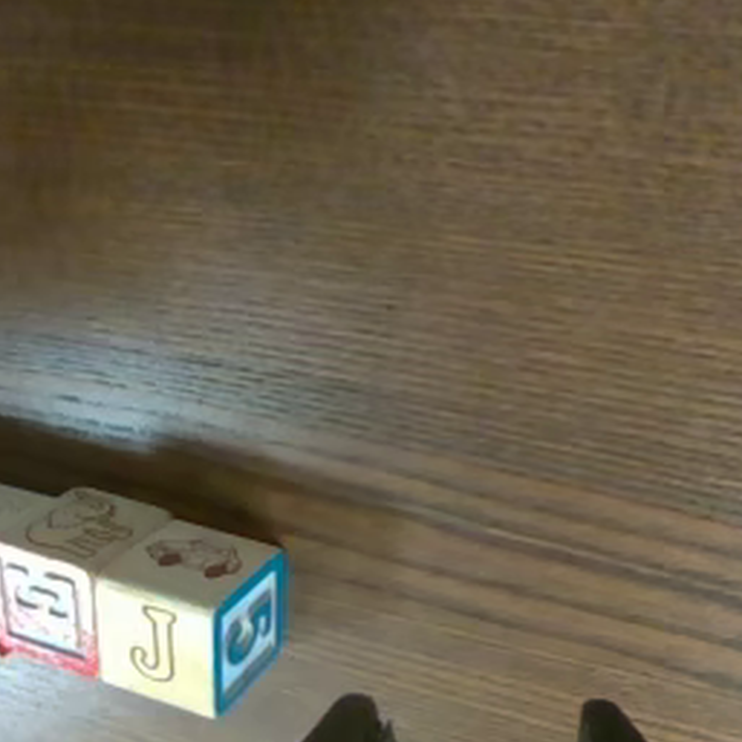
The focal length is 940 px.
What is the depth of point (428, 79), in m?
0.174
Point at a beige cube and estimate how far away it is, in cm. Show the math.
Position in the image: (194, 587)
Endpoints: (97, 594), (282, 641)
Size in pixels = √((282 - 97)² + (641 - 594)²) = 191 px
Actual size ≈ 4.4 cm
Depth = focal length · actual size / size in pixels = 940 · 4.4 / 191 = 21.7 cm
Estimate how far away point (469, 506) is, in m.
0.201
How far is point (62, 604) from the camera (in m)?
0.209
